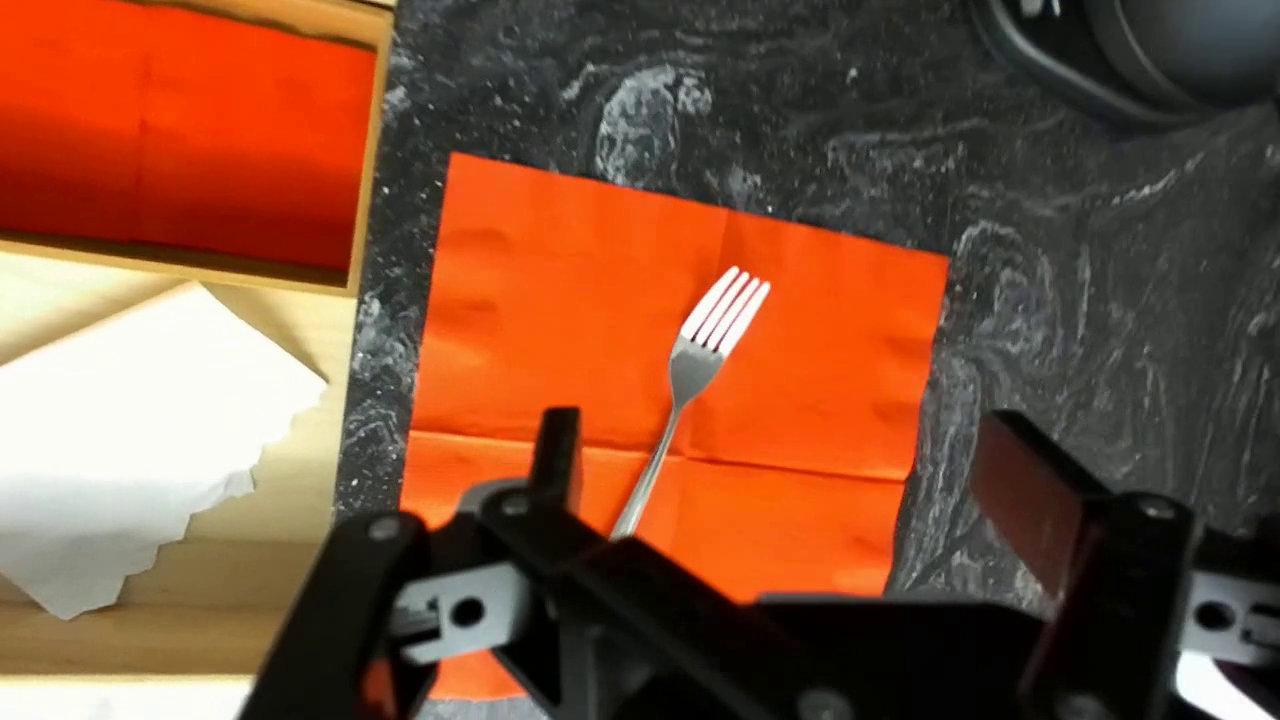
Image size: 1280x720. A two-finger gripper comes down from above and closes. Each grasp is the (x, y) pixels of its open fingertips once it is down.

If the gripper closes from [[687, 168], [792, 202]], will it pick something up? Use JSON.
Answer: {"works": false, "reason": "misses"}

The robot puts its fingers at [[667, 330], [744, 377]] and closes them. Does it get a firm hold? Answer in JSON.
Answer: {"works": false, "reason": "misses"}

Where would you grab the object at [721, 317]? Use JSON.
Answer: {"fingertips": [[685, 280], [773, 321]]}

